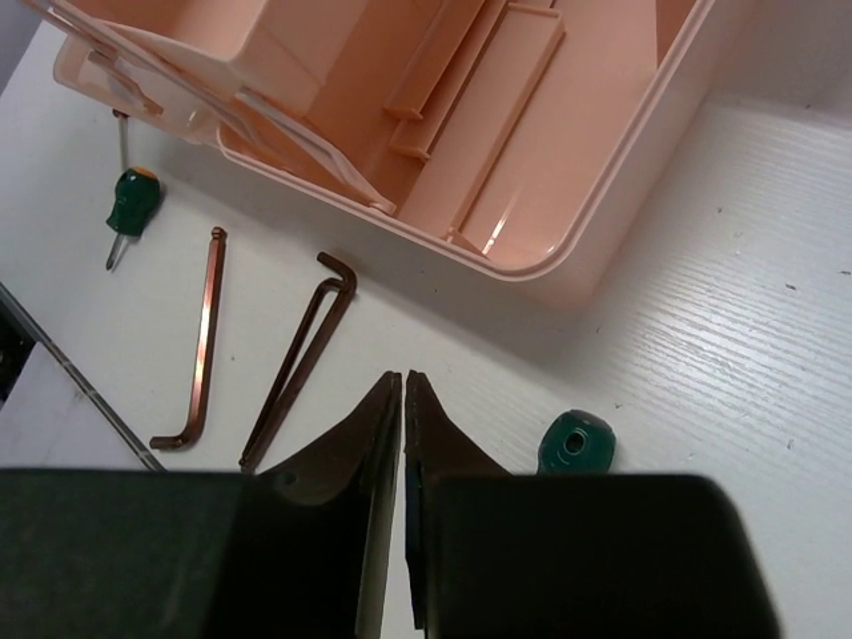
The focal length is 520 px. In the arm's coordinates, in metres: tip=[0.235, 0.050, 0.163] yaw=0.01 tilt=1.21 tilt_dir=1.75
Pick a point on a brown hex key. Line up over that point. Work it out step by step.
Brown hex key: pixel (282, 396)
Spot straight below the gripper: (534, 431)
Gap right in the picture ≈ -0.173 m
Gap up in the picture ≈ 0.030 m
Picture right, in the arm's axes = (cos(yaw), sin(yaw)) = (cos(0.01), sin(0.01)) = (1.000, 0.010)
Picture up, in the arm's axes = (-sin(yaw), cos(yaw)) = (-0.010, 1.000)
Move = gap right × picture right + gap up × picture up = -0.173 × (1.000, 0.010) + 0.030 × (-0.010, 1.000) = (-0.173, 0.028) m
New position = tip + move = (0.235, 0.050) + (-0.173, 0.028) = (0.062, 0.078) m
Distance to move = √((-0.173)² + 0.028²) = 0.175 m
Lined up already (within 0.02 m)? 0.175 ≥ 0.02, so no
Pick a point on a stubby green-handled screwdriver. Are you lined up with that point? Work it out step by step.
Stubby green-handled screwdriver: pixel (137, 189)
Spot straight below the gripper: (534, 431)
Gap right in the picture ≈ -0.336 m
Gap up in the picture ≈ 0.220 m
Picture right, in the arm's axes = (cos(yaw), sin(yaw)) = (cos(0.01), sin(0.01)) = (1.000, 0.010)
Picture up, in the arm's axes = (-sin(yaw), cos(yaw)) = (-0.010, 1.000)
Move = gap right × picture right + gap up × picture up = -0.336 × (1.000, 0.010) + 0.220 × (-0.010, 1.000) = (-0.338, 0.217) m
New position = tip + move = (0.235, 0.050) + (-0.338, 0.217) = (-0.103, 0.267) m
Distance to move = √((-0.338)² + 0.217²) = 0.402 m
Lined up (within 0.02 m)? 0.402 ≥ 0.02, so no
